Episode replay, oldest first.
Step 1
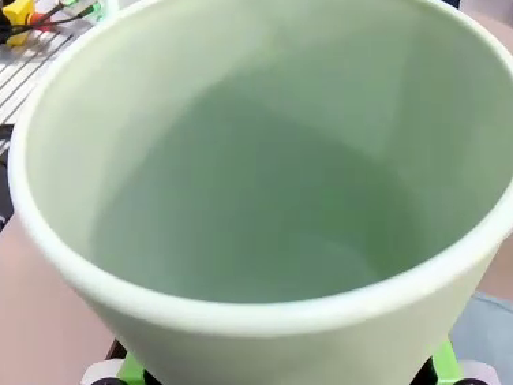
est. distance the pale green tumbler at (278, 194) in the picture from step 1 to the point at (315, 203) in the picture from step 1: 1.1 centimeters
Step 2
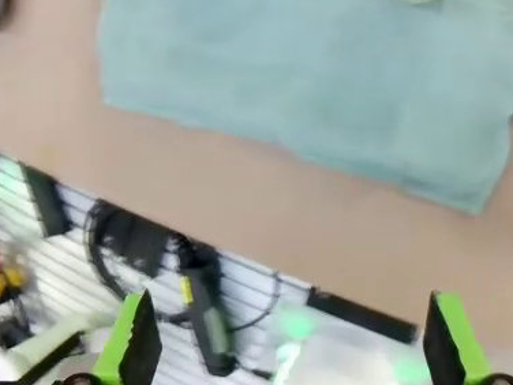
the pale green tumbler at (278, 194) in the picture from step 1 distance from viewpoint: 14.3 centimeters
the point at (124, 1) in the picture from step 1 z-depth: 85.4 centimeters
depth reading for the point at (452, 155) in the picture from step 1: 9.9 centimeters
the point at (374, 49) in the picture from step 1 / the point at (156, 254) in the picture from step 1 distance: 7.5 centimeters
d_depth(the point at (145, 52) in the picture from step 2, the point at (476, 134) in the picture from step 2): 9.0 centimeters
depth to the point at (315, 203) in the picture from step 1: 14.2 centimeters
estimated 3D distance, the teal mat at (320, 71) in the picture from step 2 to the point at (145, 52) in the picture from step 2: 17.5 centimeters
